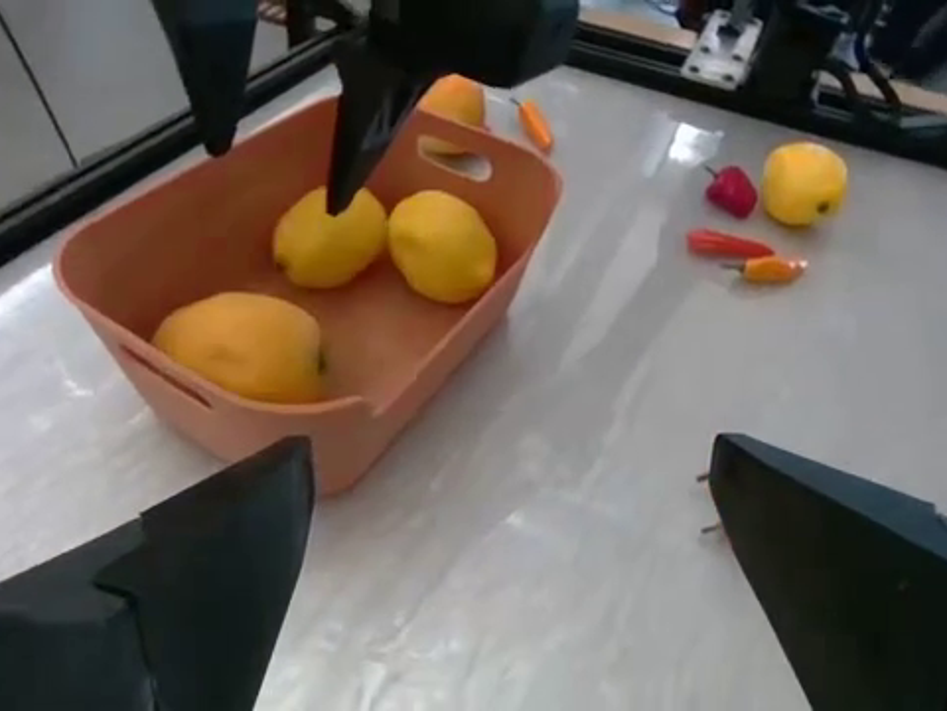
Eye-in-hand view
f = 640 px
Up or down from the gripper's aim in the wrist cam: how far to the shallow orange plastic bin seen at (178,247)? 0.4 centimeters up
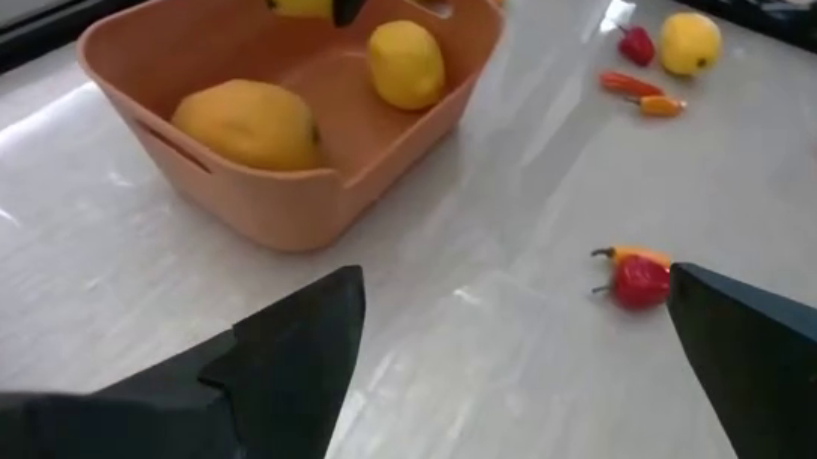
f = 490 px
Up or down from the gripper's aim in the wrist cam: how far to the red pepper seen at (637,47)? 4.2 centimeters up
